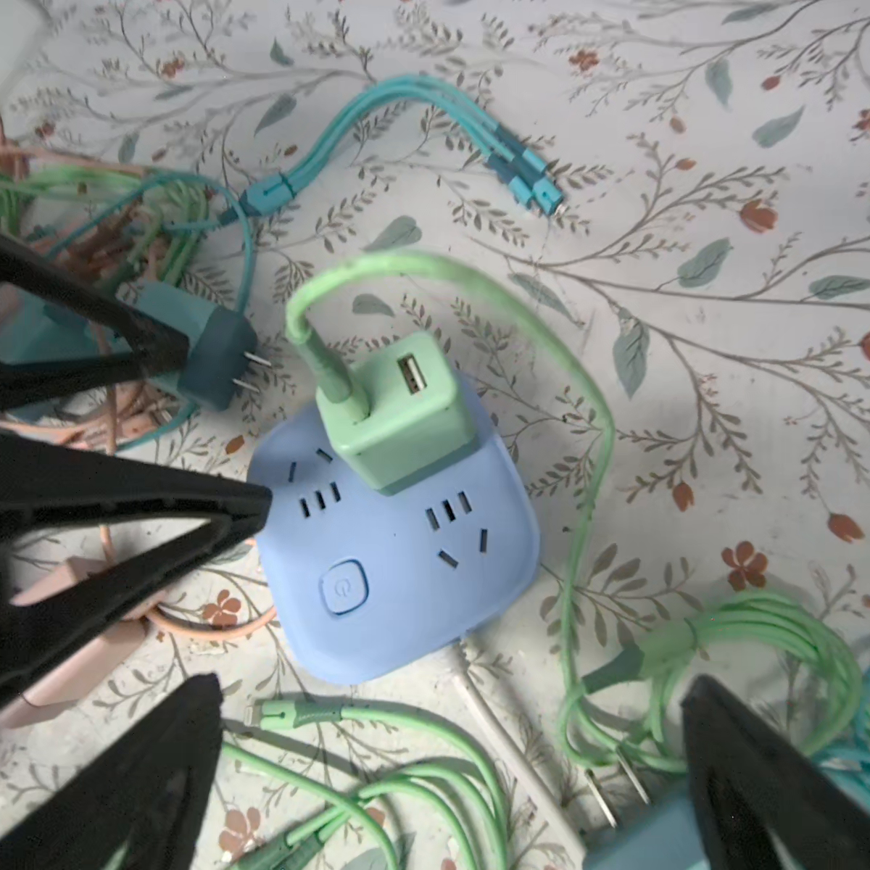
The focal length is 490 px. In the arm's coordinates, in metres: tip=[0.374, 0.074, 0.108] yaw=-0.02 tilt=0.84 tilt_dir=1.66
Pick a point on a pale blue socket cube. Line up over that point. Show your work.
Pale blue socket cube: pixel (399, 580)
Where the gripper would land: (475, 667)
Error right in the image ≈ -0.025 m
Error up in the image ≈ 0.027 m
Image right, in the arm's axes = (cos(yaw), sin(yaw)) = (cos(-0.02), sin(-0.02)) = (1.000, -0.020)
Image up, in the arm's axes = (-sin(yaw), cos(yaw)) = (0.020, 1.000)
Move = error right × image right + error up × image up = -0.025 × (1.000, -0.020) + 0.027 × (0.020, 1.000) = (-0.024, 0.028) m
New position = tip + move = (0.374, 0.074) + (-0.024, 0.028) = (0.350, 0.102) m
Distance to move = √((-0.024)² + 0.028²) = 0.037 m
Already lined up (within 0.02 m)? 0.037 ≥ 0.02, so no
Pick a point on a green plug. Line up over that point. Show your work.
Green plug: pixel (399, 415)
Where the gripper would land: (475, 667)
Error right in the image ≈ -0.015 m
Error up in the image ≈ 0.064 m
Image right, in the arm's axes = (cos(yaw), sin(yaw)) = (cos(-0.02), sin(-0.02)) = (1.000, -0.020)
Image up, in the arm's axes = (-sin(yaw), cos(yaw)) = (0.020, 1.000)
Move = error right × image right + error up × image up = -0.015 × (1.000, -0.020) + 0.064 × (0.020, 1.000) = (-0.014, 0.064) m
New position = tip + move = (0.374, 0.074) + (-0.014, 0.064) = (0.360, 0.138) m
Distance to move = √((-0.014)² + 0.064²) = 0.066 m
Already lined up (within 0.02 m)? 0.066 ≥ 0.02, so no
